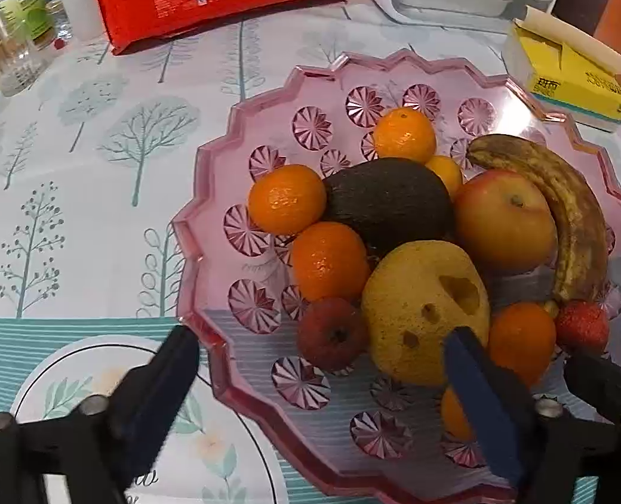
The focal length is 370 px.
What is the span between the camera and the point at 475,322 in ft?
0.506

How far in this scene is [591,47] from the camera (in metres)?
0.252

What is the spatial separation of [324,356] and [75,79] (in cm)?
43.1

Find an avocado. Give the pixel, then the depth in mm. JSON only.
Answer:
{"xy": [387, 201], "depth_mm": 190}

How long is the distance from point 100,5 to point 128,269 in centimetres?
32.5

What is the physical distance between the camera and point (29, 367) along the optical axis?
0.194 m

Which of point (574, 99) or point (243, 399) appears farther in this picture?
point (574, 99)

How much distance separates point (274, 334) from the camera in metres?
0.170

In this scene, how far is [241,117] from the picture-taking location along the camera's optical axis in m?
0.197

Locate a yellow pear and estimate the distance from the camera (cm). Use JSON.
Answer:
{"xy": [424, 307], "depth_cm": 14.7}

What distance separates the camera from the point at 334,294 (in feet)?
0.578

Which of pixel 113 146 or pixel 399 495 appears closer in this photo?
pixel 399 495

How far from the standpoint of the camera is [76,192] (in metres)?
0.261

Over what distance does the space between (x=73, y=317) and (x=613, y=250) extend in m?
0.361

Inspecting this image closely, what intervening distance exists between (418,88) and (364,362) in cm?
19.0

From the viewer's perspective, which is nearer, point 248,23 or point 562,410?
point 562,410

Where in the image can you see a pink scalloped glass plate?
[259,111]

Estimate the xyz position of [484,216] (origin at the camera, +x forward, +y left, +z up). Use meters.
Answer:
(0.184, -0.095, 0.019)

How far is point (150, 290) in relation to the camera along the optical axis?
22.3cm

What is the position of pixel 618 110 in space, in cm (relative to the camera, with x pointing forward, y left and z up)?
(26.7, -33.1, 14.7)

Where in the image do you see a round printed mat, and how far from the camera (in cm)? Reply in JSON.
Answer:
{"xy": [175, 474], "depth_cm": 17.1}

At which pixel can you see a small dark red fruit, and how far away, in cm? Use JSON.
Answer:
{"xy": [332, 336], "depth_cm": 15.4}
